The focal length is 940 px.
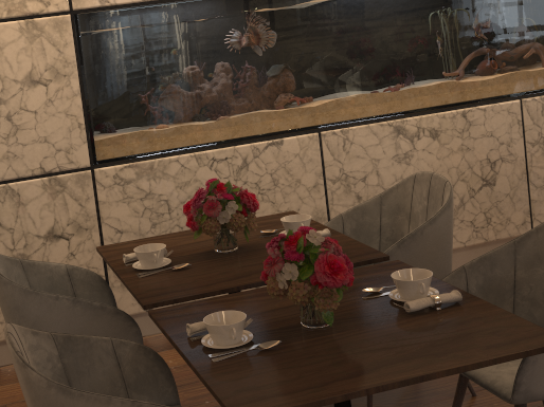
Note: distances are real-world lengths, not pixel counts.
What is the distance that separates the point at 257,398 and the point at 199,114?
2.69 metres

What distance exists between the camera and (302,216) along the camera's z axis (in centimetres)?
383

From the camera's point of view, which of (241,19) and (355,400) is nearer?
(355,400)

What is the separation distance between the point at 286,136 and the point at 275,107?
17 centimetres

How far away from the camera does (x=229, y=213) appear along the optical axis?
3.57 meters

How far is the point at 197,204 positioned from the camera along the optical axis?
357cm

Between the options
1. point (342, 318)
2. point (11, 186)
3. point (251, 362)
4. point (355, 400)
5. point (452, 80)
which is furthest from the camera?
point (452, 80)

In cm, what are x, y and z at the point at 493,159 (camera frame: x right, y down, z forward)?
(125, -26, 548)

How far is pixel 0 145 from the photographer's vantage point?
449 centimetres

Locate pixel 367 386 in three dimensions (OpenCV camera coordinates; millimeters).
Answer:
(225, 434, 2354)

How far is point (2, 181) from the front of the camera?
4532 mm

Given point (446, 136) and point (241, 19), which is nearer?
point (241, 19)

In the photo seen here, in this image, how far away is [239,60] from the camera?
4870 mm

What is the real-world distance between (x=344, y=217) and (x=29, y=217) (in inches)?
62.2

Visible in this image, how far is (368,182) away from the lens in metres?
5.23

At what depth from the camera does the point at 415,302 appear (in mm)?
2811

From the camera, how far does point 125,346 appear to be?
290cm

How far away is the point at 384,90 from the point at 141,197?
4.83ft

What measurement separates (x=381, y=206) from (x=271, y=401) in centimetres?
196

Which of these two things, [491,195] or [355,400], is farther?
[491,195]

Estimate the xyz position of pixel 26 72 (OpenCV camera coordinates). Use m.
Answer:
(-1.20, -0.64, 4.47)

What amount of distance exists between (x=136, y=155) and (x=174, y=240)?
974mm

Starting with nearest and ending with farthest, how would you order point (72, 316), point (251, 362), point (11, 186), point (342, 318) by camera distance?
1. point (251, 362)
2. point (342, 318)
3. point (72, 316)
4. point (11, 186)
